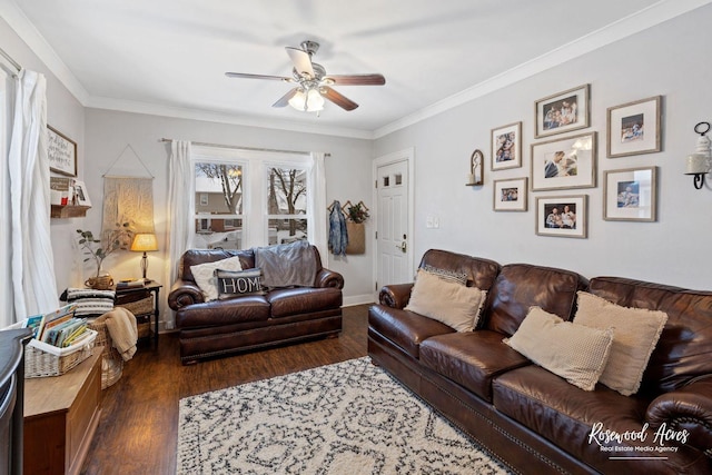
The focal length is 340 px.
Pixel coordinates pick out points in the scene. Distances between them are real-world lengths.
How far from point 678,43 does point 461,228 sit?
6.80 ft

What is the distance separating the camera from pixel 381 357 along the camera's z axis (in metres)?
2.95

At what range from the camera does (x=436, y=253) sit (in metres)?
3.56

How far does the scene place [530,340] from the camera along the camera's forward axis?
2.07 meters

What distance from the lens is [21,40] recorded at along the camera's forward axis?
2273 millimetres

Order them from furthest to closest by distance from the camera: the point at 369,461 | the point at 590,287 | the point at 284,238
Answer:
1. the point at 284,238
2. the point at 590,287
3. the point at 369,461

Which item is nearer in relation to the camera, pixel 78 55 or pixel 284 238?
pixel 78 55

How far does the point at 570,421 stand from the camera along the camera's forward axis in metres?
1.52

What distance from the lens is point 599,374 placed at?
5.69 feet

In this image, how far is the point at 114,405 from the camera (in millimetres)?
2424

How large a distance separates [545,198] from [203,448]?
3000 millimetres

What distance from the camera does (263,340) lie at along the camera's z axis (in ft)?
11.2

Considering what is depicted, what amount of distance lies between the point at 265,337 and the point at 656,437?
2.95 metres

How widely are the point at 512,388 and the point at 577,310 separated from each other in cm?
74

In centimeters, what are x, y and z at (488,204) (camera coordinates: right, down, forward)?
(129, -32, 331)

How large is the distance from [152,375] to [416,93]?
362 cm

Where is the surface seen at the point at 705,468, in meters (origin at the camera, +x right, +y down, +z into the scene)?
(1.25, 0.83, 1.22)

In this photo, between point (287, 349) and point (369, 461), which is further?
point (287, 349)

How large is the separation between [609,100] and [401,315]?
2164 mm

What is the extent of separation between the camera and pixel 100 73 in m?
3.06

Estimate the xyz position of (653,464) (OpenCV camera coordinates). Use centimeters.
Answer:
(110, 84, 126)

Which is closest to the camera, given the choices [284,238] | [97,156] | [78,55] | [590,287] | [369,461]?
[369,461]

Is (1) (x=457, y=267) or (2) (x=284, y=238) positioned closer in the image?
(1) (x=457, y=267)
